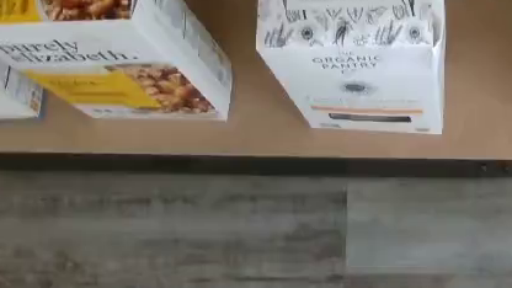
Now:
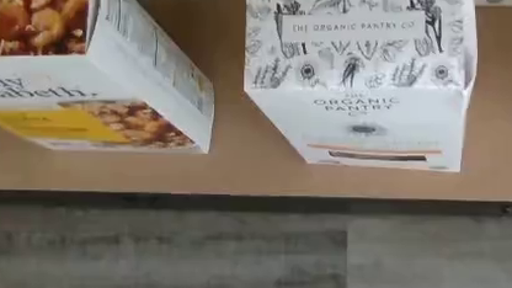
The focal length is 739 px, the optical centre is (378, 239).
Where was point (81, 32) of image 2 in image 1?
[127, 2]
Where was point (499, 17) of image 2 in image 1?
[476, 3]
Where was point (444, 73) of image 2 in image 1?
[417, 33]
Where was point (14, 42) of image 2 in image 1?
[73, 10]
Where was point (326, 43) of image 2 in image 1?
[322, 10]
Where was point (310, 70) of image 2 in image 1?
[309, 32]
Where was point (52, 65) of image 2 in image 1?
[102, 30]
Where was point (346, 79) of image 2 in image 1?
[338, 39]
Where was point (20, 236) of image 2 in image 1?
[63, 198]
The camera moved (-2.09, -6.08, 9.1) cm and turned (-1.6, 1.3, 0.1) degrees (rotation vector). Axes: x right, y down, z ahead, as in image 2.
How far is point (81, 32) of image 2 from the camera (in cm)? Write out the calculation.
In image 1: (127, 2)
Lens distortion: small
Without the rotation = (127, 2) rotated by (1.6, -1.3, -0.1) degrees = (105, -23)
Disparity in y = -23 - 32 = -55 px
Pixels from centre = -23 - 239 = -262 px
Depth = (focal length × move down - pixels from centre × move ahead) / disparity = (739 × (-6.08) - (-262) × 9.1) / (-55) = (-4493.12 - (-2384.2)) / (-55) = -2108.92 / (-55) = 38.3 cm
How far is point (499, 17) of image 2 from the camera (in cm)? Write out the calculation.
In image 1: (476, 3)
Lens distortion: small
Without the rotation = (476, 3) rotated by (1.6, -1.3, -0.1) degrees = (459, -19)
Disparity in x = 459 - 499 = -40 px
Pixels from centre = 459 - 378 = 81 px
Depth = (focal length × move right - pixels from centre × move ahead) / disparity = (739 × (-2.09) - 81 × 9.1) / (-40) = (-1544.51 - 737.1) / (-40) = -2281.61 / (-40) = 57.0 cm
